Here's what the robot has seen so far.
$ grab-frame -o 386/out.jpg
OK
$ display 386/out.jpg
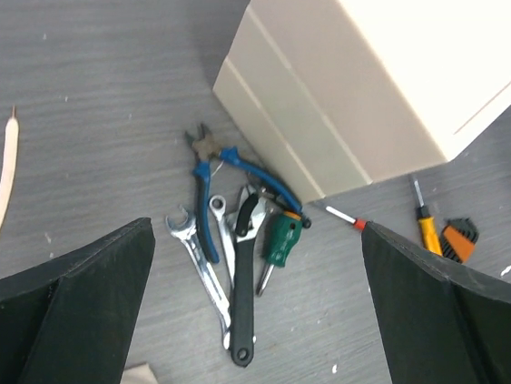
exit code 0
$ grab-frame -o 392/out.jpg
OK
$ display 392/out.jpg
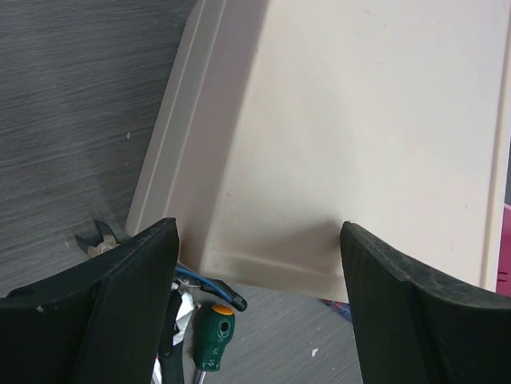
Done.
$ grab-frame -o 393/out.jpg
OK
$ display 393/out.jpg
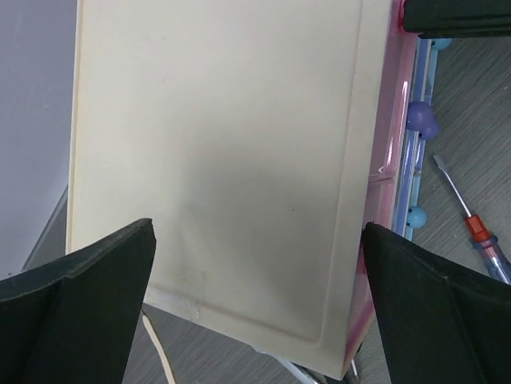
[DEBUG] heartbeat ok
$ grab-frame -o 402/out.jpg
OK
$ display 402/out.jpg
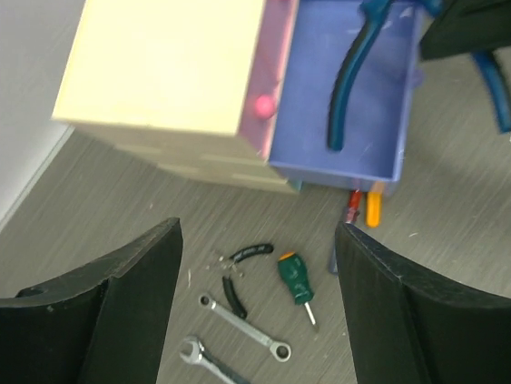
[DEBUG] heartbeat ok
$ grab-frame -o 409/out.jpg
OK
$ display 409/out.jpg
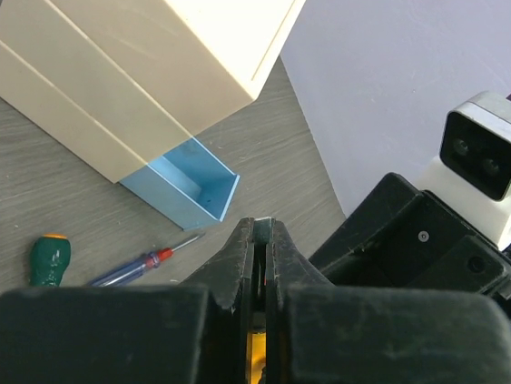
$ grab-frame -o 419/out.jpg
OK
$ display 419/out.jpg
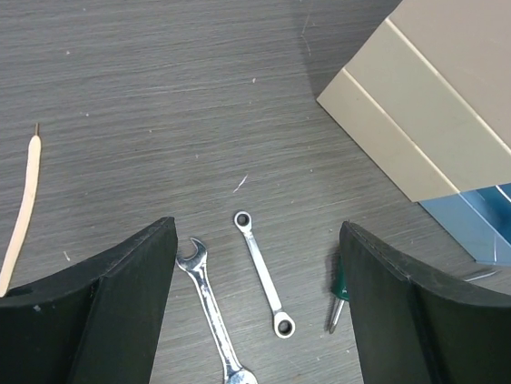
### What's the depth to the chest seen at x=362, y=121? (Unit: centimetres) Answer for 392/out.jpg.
15.8

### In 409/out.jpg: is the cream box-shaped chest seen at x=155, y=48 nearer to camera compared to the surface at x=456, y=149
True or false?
False

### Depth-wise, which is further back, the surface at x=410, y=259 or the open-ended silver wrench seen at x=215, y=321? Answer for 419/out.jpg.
open-ended silver wrench seen at x=215, y=321

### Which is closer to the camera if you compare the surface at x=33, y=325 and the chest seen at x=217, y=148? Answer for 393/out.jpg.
surface at x=33, y=325

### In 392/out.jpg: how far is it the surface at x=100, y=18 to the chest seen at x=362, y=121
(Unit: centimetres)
29.3

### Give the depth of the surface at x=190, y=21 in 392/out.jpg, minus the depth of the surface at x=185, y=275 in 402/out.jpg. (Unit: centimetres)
-16.6

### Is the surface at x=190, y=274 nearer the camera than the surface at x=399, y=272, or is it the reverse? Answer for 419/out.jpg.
surface at x=399, y=272

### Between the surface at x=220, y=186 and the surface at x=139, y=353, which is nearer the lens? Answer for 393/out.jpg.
surface at x=220, y=186

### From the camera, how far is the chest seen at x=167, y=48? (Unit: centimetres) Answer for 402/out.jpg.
27.8

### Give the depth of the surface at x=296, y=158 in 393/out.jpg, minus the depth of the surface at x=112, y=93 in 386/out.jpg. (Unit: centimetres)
-25.4

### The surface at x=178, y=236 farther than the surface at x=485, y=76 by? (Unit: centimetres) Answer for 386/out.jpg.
16.1

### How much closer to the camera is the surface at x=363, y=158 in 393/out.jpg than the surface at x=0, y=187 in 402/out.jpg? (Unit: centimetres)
47.2

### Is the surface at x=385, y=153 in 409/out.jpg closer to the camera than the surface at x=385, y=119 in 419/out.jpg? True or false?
False

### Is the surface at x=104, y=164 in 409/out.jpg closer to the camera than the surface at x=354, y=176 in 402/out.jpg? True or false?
False

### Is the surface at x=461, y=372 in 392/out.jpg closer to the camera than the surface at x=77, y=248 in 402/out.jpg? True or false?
True

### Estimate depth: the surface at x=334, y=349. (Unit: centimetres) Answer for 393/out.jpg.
13.3

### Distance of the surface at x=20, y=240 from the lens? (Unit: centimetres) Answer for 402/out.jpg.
59.3

